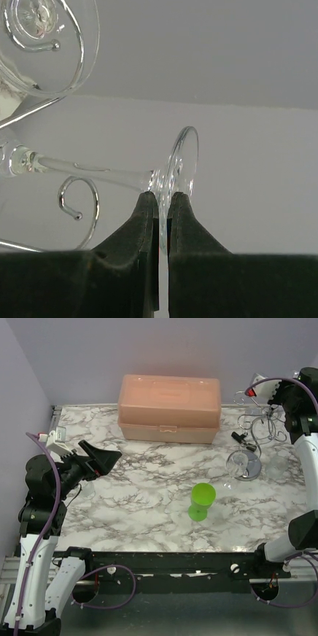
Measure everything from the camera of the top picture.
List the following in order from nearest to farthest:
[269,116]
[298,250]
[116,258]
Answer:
[116,258] < [298,250] < [269,116]

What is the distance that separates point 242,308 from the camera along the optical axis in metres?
0.03

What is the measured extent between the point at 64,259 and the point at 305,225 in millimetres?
385

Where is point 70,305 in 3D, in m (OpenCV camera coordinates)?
(-0.010, 0.016, 0.032)

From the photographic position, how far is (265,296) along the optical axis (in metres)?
0.03

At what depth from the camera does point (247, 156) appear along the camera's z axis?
434mm

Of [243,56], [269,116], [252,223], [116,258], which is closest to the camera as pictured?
[116,258]

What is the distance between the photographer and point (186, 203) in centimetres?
12.4

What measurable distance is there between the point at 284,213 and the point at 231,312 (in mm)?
381

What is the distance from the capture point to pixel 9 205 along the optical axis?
0.47 metres

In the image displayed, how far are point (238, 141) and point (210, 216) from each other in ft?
0.45

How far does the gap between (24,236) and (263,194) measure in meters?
0.35

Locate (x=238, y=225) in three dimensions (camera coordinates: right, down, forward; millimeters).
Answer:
(106, 88, 375)

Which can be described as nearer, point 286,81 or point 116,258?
point 116,258

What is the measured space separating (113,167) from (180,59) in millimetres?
204

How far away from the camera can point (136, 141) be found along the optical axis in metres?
0.50

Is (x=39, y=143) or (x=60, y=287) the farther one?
(x=39, y=143)

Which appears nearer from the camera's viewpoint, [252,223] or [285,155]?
[252,223]

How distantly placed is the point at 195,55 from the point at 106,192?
25.1 cm

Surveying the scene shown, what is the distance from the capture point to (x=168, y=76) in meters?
0.49

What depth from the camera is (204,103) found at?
0.51 m

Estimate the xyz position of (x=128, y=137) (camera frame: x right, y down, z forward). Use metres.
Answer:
(-0.052, -0.037, 0.506)

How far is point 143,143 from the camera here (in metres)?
0.49
